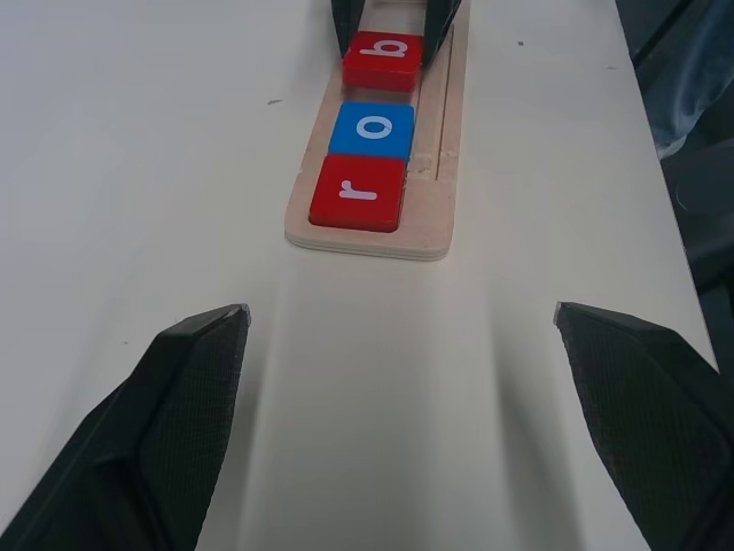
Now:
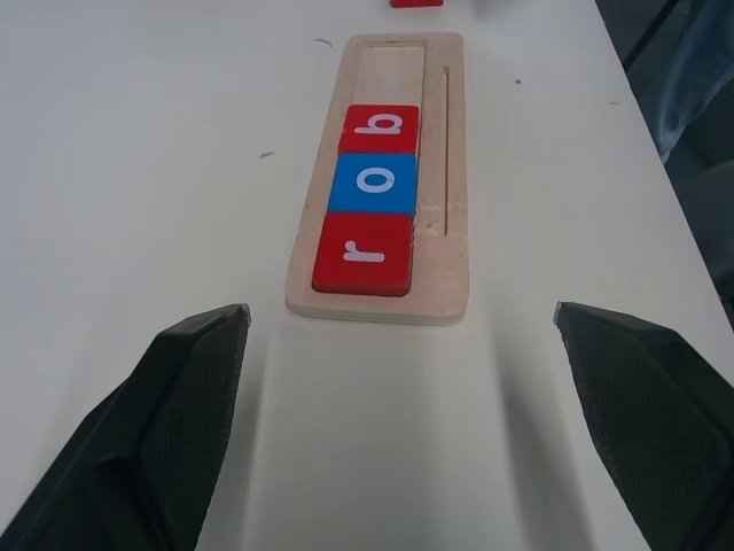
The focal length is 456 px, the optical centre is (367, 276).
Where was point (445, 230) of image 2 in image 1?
[436, 175]
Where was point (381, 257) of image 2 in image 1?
[374, 196]
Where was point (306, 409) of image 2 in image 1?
[298, 326]
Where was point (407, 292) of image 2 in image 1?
[396, 228]
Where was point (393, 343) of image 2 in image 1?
[381, 274]
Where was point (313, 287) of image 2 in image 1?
[310, 220]
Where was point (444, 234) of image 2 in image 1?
[434, 179]
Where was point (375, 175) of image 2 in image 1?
[374, 122]
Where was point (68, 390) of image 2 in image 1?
[84, 302]
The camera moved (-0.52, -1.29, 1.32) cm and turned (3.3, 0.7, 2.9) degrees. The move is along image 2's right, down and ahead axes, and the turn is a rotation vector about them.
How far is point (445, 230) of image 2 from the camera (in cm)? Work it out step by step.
Match in image 1: (436, 175)
Lens distortion: small
Without the rotation = (436, 175) rotated by (-3.3, -0.7, -2.9) degrees = (425, 199)
Shift in y = 199 - 230 = -31 px
Pixels from centre = 199 - 276 = -77 px
Depth = (focal length × move down - pixels from centre × move ahead) / shift = (456 × (-1.29) - (-77) × 1.32) / (-31) = (-588.24 - (-101.64)) / (-31) = -486.6 / (-31) = 15.7 cm
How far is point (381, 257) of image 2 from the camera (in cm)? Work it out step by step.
Match in image 1: (374, 196)
Lens distortion: small
Without the rotation = (374, 196) rotated by (-3.3, -0.7, -2.9) degrees = (365, 223)
Shift in y = 223 - 257 = -34 px
Pixels from centre = 223 - 276 = -53 px
Depth = (focal length × move down - pixels from centre × move ahead) / shift = (456 × (-1.29) - (-53) × 1.32) / (-34) = (-588.24 - (-69.96)) / (-34) = -518.28 / (-34) = 15.2 cm
